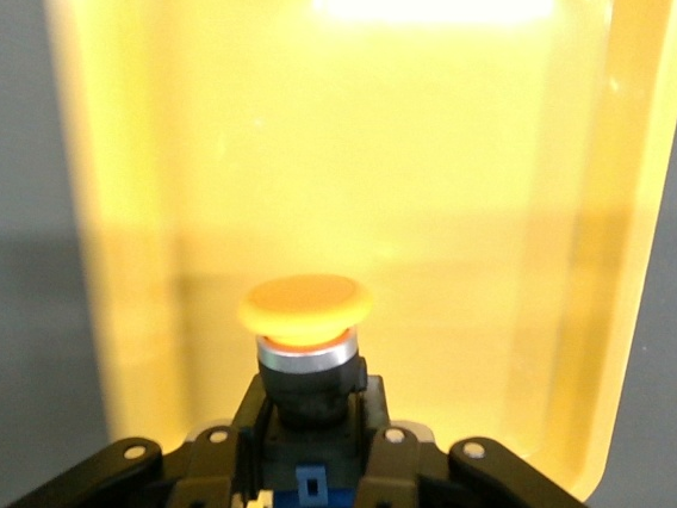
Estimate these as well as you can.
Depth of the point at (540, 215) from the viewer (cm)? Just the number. 25.4
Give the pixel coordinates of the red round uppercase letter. Not in frame
